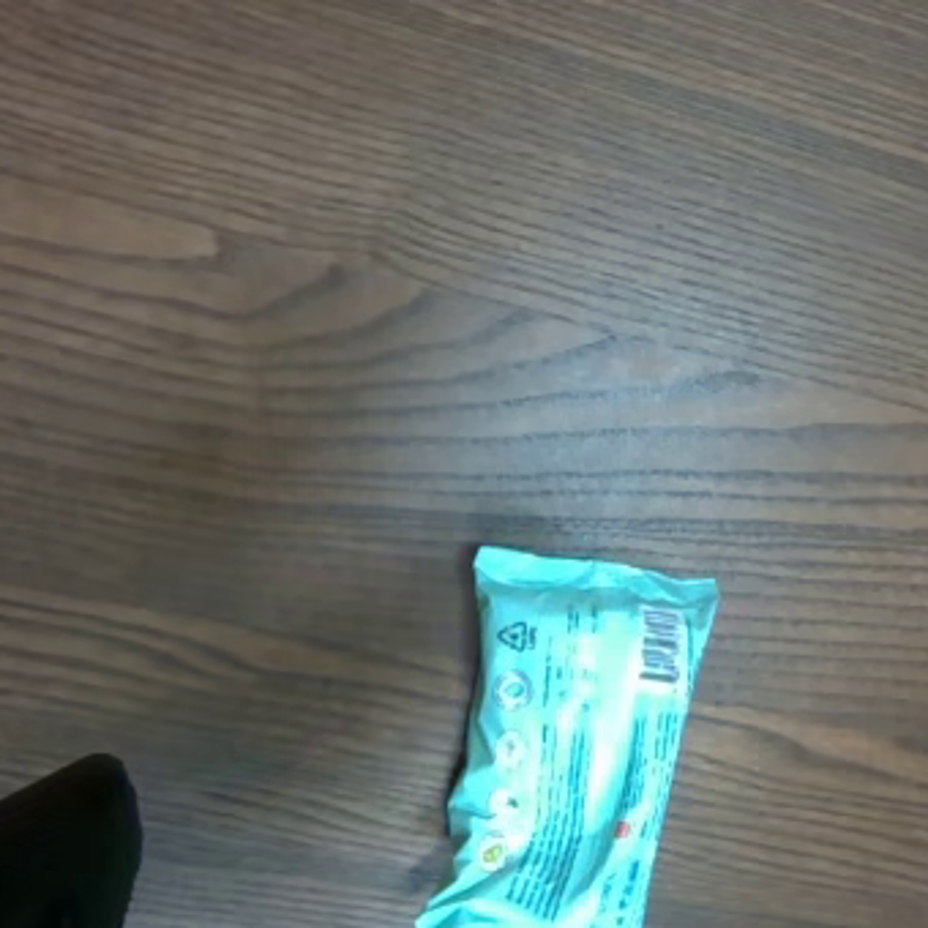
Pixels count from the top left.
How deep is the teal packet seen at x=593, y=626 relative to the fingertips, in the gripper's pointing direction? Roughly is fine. around 7 in
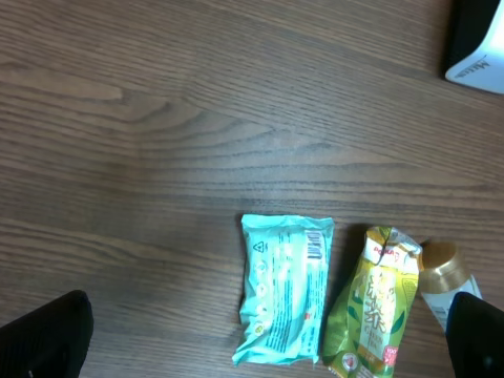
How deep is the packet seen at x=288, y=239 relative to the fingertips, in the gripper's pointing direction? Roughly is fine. around 7 in
